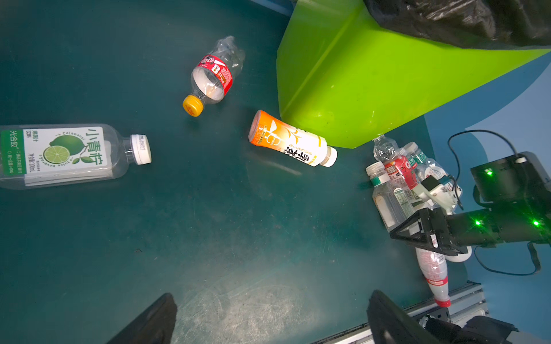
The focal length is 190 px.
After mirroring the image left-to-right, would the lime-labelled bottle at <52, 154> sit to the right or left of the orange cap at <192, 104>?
Right
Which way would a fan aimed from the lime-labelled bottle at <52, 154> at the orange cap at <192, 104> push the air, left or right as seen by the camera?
Right
